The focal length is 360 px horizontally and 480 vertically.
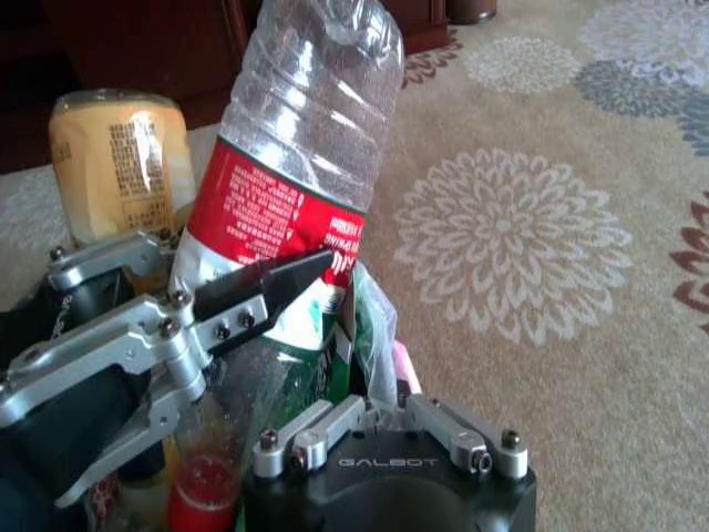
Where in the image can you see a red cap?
[199,492]

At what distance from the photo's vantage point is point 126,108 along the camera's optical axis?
17.4 cm

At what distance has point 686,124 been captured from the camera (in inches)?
32.80

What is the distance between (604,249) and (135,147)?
73.8cm

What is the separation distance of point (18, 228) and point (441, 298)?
44.01 inches

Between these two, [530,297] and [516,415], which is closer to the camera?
[516,415]

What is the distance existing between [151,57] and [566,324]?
1175 mm

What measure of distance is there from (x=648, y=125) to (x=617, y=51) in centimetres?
34.4

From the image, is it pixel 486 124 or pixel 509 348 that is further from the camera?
pixel 486 124

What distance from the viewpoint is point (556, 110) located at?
3.081ft

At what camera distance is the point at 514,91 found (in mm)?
1024

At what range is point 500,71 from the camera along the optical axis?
3.625 feet

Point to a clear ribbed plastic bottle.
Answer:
(299, 167)

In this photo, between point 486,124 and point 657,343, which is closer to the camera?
point 657,343

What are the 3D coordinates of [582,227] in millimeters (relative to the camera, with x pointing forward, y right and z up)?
(696, 433, 66)

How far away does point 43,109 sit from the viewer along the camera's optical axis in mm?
1063

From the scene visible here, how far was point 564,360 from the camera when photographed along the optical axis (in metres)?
0.547

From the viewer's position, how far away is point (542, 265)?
25.87 inches

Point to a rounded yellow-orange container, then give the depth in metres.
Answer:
[111,160], 0.173 metres

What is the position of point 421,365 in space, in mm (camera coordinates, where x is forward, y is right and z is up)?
(577, 100, -111)
